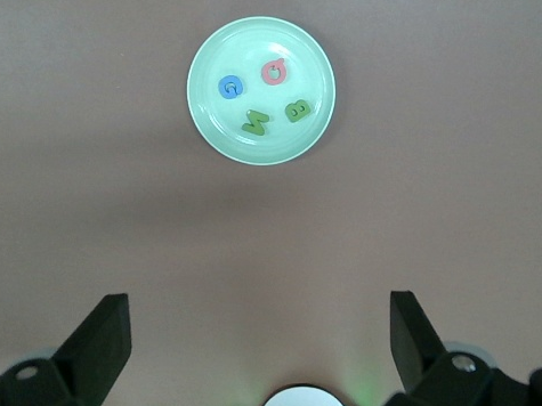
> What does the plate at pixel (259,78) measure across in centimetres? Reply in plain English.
Edge to edge, the plate at pixel (259,78) spans 19.7cm.
